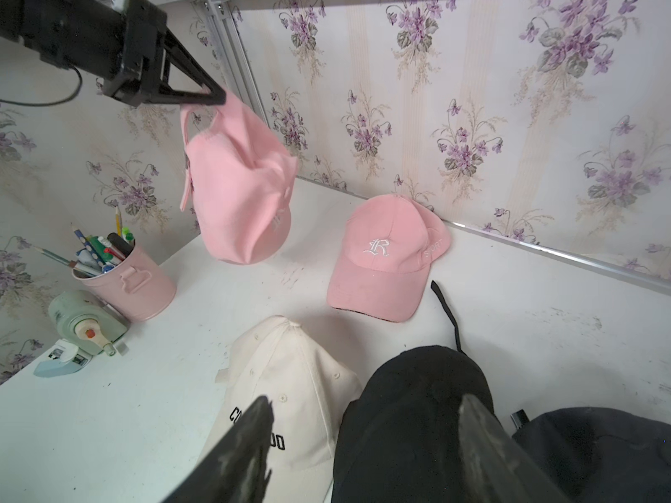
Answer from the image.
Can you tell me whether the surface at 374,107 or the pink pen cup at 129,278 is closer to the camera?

The pink pen cup at 129,278.

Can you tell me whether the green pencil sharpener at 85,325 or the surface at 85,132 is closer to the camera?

The green pencil sharpener at 85,325.

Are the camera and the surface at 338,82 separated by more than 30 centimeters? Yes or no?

Yes.

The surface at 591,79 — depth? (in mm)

344 millimeters.

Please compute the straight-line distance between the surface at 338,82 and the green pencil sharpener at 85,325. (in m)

0.584 meters.

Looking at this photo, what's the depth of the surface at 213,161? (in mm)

344 millimeters.

